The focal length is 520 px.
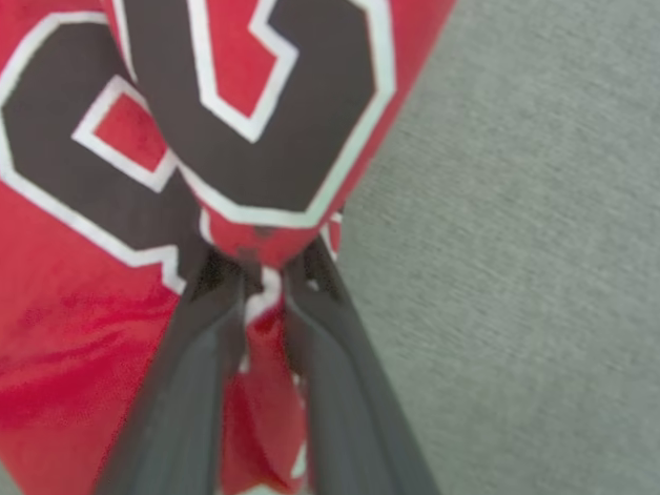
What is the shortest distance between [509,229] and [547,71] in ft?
0.173

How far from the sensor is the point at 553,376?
169 millimetres

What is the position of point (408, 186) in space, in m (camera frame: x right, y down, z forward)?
(0.023, -0.019, 0.157)

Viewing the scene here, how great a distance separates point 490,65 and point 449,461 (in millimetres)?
121

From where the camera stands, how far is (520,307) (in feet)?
0.546

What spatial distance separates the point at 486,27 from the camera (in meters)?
0.164

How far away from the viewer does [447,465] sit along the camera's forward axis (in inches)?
6.40

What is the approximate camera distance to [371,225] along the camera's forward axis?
0.507 ft

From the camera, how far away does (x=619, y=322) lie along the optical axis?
0.573 ft

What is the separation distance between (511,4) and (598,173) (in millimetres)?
61

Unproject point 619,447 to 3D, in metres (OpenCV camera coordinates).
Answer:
(0.088, 0.061, 0.175)

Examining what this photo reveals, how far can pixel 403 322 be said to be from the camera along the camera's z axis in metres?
0.158

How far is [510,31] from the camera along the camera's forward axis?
16.6 centimetres

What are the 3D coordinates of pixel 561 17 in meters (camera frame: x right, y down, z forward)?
(0.075, -0.075, 0.171)

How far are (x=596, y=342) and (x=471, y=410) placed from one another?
4.5cm

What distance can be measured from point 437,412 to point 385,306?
0.035m

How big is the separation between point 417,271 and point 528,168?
0.048 m

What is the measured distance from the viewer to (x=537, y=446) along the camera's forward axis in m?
0.169
